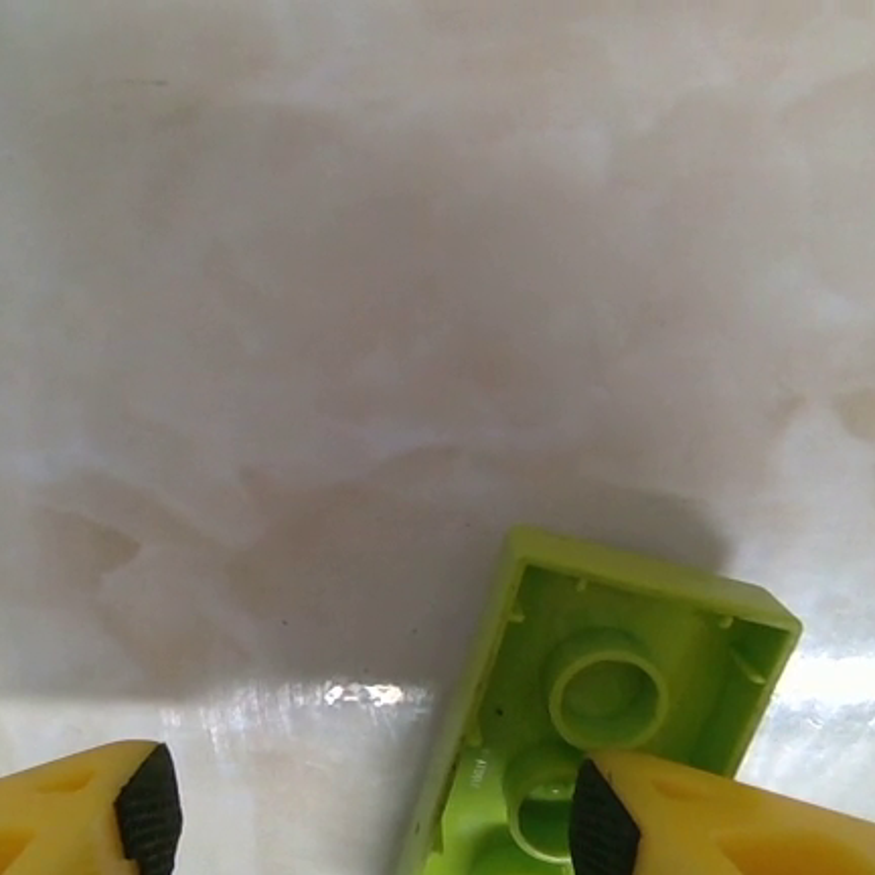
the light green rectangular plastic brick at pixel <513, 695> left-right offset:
1.6 cm right
